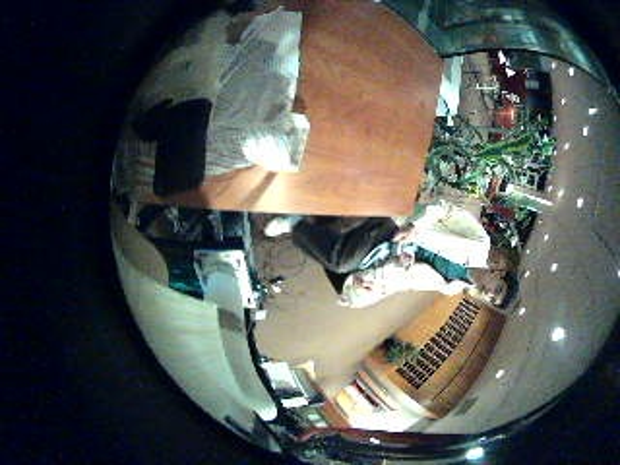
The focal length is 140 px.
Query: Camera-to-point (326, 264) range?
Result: 608 mm
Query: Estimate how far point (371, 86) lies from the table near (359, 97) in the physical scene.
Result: 46 mm
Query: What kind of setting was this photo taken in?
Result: An indoor office-like room
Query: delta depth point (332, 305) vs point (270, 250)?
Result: 561 mm
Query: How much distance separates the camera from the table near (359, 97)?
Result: 262 mm
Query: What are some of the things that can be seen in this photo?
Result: There is a wooden tabletop, a pale crumpled cloth, a black item on the cloth, a seated person, green plants and ceiling lights.
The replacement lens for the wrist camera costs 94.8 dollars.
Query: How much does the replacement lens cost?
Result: The replacement lens costs 94.8 dollars.
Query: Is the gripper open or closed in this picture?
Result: It can't be determined, because no gripper fingers or jaws are clearly visible.
